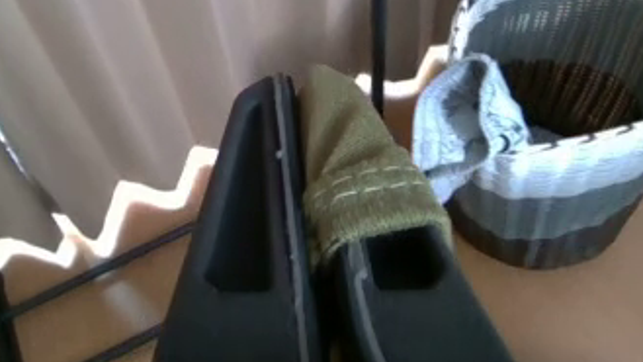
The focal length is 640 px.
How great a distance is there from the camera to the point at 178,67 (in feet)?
3.564

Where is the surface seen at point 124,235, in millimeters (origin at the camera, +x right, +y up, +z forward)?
(-390, -107, 1237)

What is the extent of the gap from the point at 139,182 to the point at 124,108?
9.73 inches

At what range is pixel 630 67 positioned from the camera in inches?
45.74

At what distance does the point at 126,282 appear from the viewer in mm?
1184

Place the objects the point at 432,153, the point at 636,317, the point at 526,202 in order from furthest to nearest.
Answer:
the point at 636,317 → the point at 526,202 → the point at 432,153

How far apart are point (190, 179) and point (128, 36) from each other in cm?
39.7

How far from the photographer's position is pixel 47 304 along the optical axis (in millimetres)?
1165

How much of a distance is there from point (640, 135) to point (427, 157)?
0.247 meters

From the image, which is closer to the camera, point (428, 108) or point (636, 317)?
point (428, 108)

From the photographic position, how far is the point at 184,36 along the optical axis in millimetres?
1015

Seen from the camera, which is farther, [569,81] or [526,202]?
[569,81]

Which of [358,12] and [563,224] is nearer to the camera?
[563,224]

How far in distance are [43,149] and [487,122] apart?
68.3 centimetres

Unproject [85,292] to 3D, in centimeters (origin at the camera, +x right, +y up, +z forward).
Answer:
(-44.4, -20.8, 117.5)

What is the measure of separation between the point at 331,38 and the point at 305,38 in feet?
0.155

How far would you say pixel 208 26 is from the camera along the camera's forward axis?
38.93 inches

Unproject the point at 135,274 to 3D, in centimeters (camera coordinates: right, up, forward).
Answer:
(-35.1, -17.6, 119.1)

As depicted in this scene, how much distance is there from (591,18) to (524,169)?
1.586 ft

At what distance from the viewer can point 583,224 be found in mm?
993

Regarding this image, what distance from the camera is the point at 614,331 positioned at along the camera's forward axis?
3.633 feet

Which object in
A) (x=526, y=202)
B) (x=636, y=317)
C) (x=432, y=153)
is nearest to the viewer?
(x=432, y=153)

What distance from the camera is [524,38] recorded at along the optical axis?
117.5 centimetres
